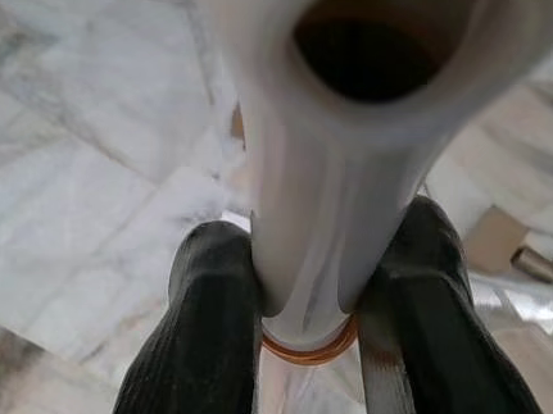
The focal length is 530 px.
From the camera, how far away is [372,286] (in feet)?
0.26

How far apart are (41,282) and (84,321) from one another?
0.334ft

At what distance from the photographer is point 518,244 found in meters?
0.93

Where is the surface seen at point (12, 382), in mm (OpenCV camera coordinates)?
(-394, 262, 759)

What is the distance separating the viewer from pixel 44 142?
0.99m

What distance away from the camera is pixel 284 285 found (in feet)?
0.27

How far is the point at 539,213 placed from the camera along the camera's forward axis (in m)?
1.00

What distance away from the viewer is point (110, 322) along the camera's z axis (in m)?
0.82

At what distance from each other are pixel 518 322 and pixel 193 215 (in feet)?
1.91

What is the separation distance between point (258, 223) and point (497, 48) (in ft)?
0.14

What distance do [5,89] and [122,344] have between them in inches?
23.65

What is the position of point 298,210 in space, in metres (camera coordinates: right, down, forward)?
(0.003, 0.001, 0.069)

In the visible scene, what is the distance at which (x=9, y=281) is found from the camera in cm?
84.1

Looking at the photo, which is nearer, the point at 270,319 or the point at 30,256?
the point at 270,319

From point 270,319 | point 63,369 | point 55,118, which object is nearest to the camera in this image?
point 270,319

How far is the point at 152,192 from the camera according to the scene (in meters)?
0.95

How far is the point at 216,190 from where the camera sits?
968 millimetres

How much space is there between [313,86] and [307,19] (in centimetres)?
1.1

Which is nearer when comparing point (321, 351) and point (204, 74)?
point (321, 351)

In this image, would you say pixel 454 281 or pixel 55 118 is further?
pixel 55 118

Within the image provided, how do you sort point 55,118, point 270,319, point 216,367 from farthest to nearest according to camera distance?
point 55,118 → point 270,319 → point 216,367

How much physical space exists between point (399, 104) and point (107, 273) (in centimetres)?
85.6

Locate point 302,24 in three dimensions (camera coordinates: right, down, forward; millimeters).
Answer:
(4, -26, 75)
